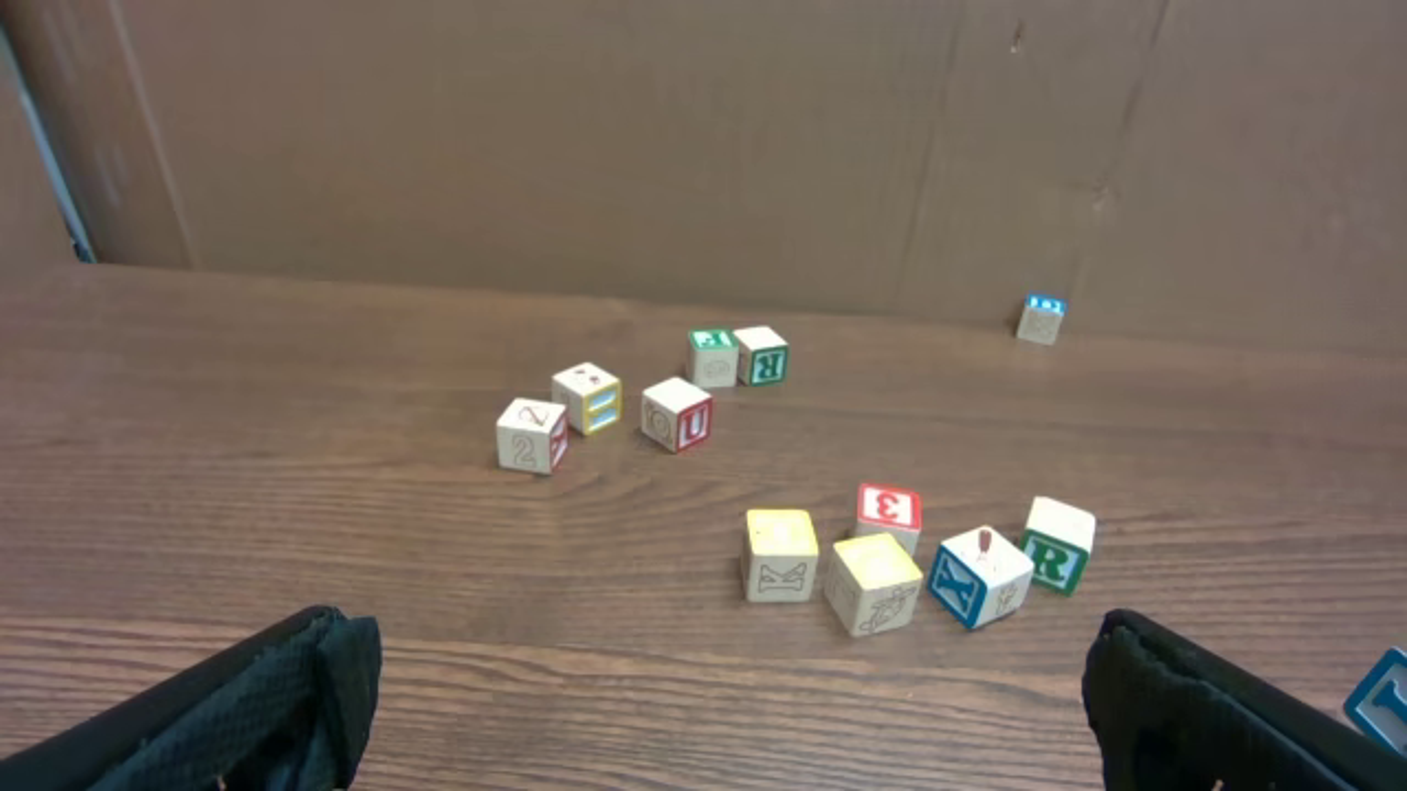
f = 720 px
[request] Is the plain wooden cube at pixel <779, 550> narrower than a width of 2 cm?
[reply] no
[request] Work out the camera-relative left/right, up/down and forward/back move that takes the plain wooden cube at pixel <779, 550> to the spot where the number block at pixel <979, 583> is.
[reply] right by 8.7 cm, down by 1.4 cm and back by 0.5 cm
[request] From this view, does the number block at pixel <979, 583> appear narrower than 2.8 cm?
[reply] no
